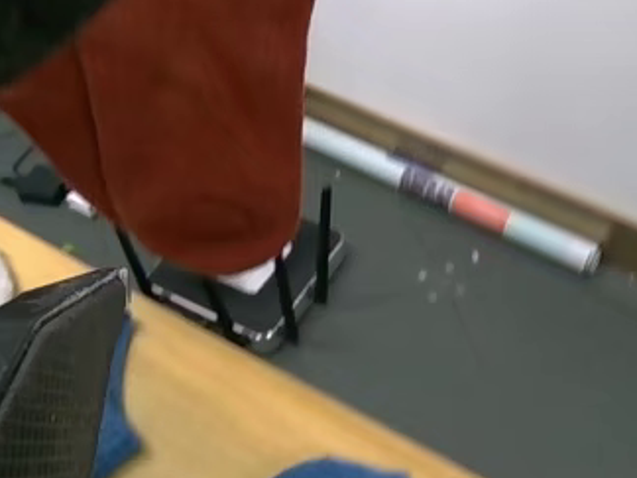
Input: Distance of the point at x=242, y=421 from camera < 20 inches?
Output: Yep
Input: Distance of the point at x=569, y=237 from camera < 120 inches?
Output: Yep
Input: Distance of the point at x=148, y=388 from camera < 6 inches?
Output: Nope
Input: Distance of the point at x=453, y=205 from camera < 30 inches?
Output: Nope
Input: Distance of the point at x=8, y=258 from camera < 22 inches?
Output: Yep
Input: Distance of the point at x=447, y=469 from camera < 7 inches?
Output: Nope
